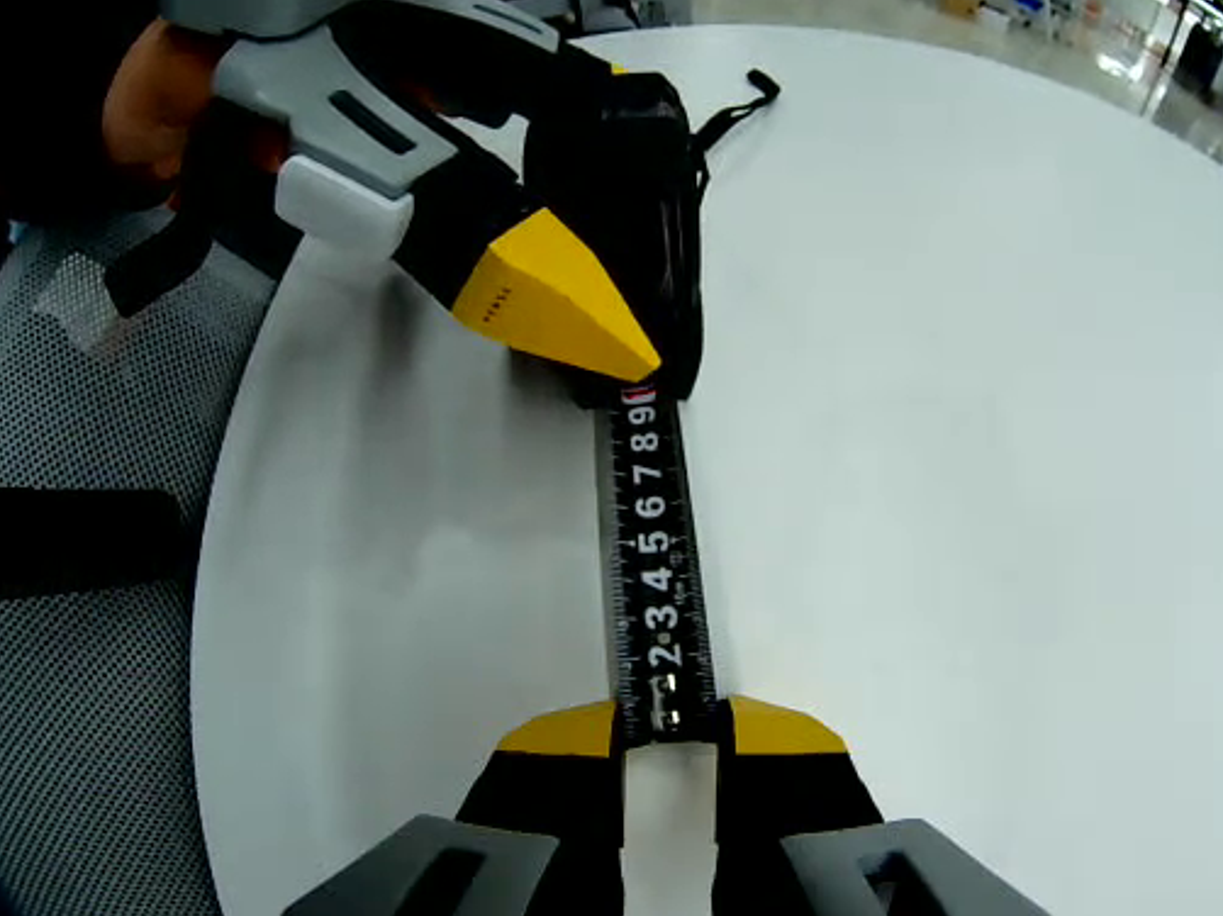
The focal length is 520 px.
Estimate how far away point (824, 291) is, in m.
0.185
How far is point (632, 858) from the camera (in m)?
0.108
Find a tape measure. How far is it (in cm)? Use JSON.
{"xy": [663, 678], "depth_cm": 11.1}
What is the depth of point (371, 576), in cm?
14.6
